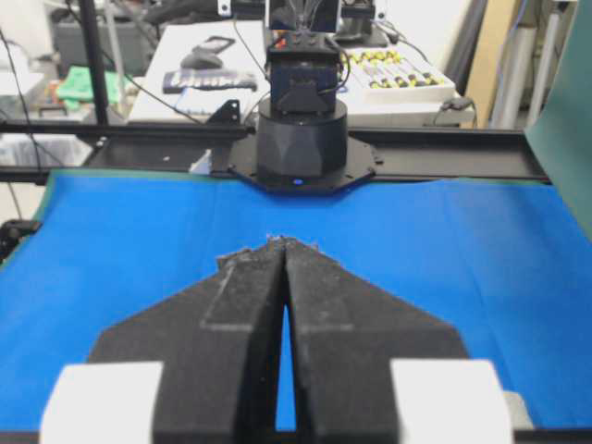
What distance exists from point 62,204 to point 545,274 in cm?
57.6

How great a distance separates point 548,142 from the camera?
86.8 centimetres

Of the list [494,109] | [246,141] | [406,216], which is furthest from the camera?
[494,109]

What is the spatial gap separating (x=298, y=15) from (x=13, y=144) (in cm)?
56.7

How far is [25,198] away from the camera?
0.82 meters

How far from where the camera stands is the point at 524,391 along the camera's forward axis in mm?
504

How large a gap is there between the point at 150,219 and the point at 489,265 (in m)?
0.40

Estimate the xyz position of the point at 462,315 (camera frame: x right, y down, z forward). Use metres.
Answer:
(0.166, 0.083, 0.587)

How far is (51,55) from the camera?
11.335 ft

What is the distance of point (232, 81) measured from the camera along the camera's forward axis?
126.9 cm

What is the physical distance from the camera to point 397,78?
1299mm

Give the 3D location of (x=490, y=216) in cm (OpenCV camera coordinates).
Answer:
(24.9, -1.8, 75.4)

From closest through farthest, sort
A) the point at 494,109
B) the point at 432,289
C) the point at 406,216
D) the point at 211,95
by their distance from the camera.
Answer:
the point at 432,289 < the point at 406,216 < the point at 211,95 < the point at 494,109

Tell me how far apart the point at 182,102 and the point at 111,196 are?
44.3 centimetres

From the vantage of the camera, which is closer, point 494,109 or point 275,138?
point 275,138

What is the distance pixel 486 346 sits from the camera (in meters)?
0.55

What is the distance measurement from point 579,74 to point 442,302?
1.322 feet

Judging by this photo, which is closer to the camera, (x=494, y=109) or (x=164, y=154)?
(x=164, y=154)

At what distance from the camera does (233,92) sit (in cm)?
121.0

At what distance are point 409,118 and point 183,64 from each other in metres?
0.52

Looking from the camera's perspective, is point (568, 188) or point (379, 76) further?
point (379, 76)

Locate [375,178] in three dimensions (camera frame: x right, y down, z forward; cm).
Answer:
(11.5, -7.3, 83.3)

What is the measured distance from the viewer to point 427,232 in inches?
28.24
